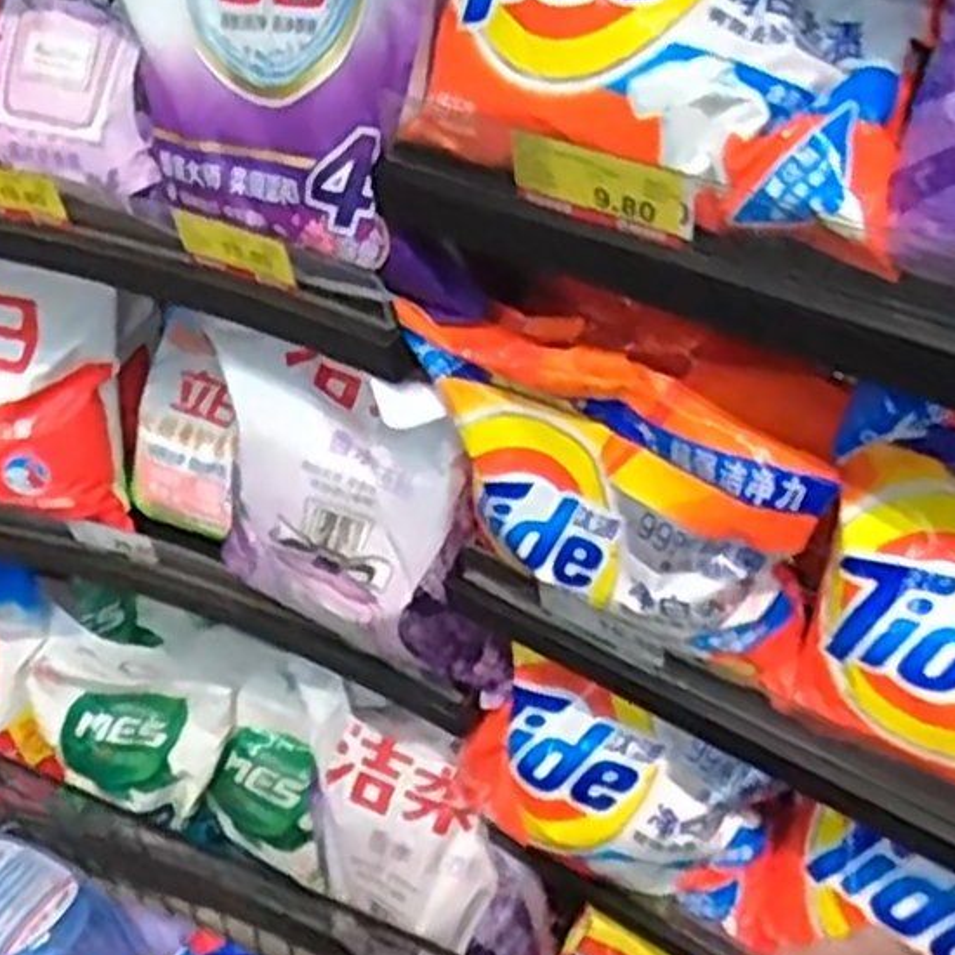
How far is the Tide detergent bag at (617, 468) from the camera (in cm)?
69.1
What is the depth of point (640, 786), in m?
0.874
